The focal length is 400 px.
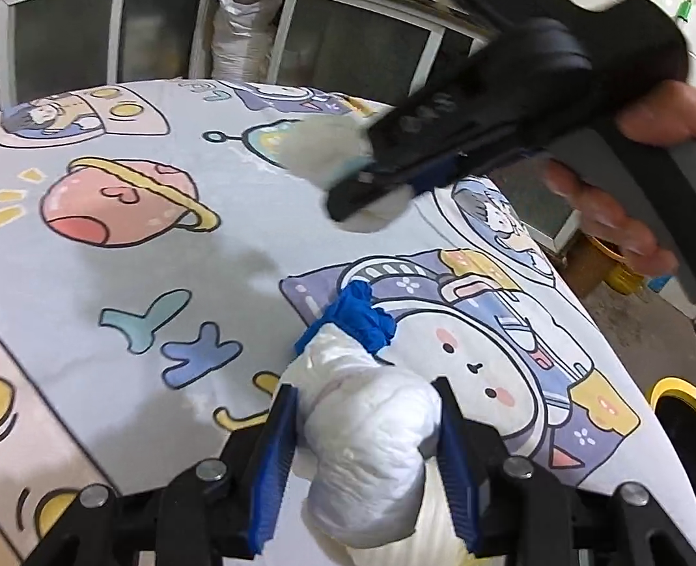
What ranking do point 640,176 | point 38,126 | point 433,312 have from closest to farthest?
point 640,176 → point 433,312 → point 38,126

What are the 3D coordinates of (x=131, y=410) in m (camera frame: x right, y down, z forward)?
(-0.127, 0.073, 0.200)

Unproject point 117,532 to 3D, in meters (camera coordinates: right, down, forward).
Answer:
(-0.045, 0.047, 0.056)

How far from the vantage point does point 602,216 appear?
0.136m

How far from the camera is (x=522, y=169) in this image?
126.7 centimetres

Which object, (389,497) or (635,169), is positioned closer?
(389,497)

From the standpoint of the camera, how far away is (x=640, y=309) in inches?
61.93

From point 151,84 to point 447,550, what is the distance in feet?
2.214

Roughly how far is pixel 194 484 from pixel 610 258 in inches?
62.61

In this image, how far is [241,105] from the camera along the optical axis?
0.525m

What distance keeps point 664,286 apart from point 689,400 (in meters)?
1.746

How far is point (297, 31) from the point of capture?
4.291 ft

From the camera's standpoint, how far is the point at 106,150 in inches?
14.66

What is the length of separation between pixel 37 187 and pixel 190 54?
1.600 metres

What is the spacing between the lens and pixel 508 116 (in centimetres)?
12.0

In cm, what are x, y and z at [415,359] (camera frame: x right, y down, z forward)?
(5.1, 5.8, 29.4)

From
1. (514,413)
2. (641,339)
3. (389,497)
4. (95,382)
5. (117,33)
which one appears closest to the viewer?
(389,497)

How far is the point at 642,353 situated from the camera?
131.5 cm

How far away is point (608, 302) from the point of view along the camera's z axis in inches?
59.11

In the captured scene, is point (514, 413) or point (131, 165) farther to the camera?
point (131, 165)

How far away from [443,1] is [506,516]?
5.960 ft

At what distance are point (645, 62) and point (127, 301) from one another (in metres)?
0.310

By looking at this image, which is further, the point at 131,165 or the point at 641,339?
the point at 641,339
